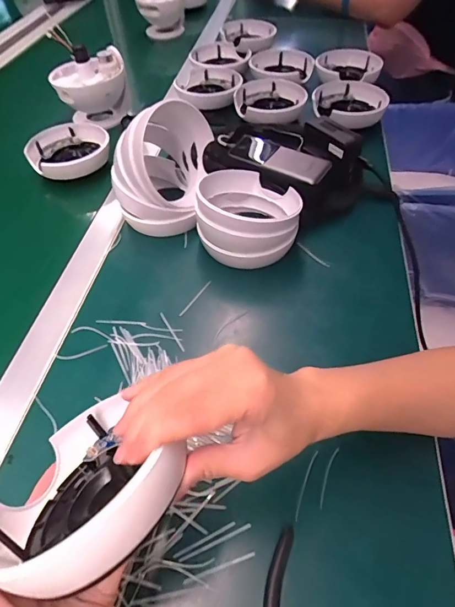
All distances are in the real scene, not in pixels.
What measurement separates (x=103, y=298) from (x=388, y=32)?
1.231 m

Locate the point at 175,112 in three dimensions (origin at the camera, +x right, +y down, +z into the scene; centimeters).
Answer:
(-6.1, -22.6, 46.5)

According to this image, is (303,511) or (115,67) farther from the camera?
(115,67)

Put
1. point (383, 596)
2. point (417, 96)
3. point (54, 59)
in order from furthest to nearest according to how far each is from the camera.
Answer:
point (417, 96)
point (54, 59)
point (383, 596)

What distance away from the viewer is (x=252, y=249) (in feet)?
1.367

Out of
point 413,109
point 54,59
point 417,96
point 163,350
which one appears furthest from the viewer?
point 417,96

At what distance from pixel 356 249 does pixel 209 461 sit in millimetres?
338

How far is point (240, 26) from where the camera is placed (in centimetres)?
87.5

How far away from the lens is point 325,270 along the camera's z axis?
0.444 meters

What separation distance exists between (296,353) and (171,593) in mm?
217

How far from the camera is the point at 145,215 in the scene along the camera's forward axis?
463 mm

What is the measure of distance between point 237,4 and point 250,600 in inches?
58.02

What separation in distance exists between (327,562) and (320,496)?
0.137ft

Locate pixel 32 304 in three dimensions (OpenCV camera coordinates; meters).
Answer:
(-0.470, 0.003, 0.947)

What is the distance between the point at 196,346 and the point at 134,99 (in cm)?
165.1

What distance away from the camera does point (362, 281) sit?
43.5 centimetres

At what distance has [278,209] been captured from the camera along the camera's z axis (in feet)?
1.571

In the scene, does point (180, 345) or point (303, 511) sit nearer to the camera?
point (303, 511)

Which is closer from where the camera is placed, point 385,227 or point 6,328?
point 385,227

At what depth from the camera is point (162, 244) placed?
48.8cm

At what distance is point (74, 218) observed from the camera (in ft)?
2.991

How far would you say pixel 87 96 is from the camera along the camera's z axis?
0.620 meters

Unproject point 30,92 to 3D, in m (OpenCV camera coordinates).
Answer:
(-0.410, -0.438, 0.819)
